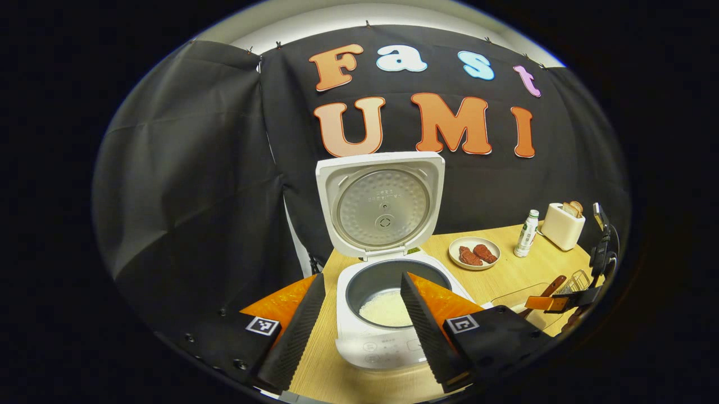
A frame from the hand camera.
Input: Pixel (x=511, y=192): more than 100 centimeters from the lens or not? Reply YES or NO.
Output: NO
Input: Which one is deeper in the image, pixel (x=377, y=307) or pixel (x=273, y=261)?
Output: Pixel (x=273, y=261) is further away.
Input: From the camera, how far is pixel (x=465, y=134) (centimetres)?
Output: About 63.2 centimeters.
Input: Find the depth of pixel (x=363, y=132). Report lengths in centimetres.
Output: Roughly 75.9 centimeters from the viewpoint.
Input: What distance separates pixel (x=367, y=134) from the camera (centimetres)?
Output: About 75.8 centimeters from the camera.
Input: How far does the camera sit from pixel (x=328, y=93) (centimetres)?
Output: Maybe 71.7 centimeters.
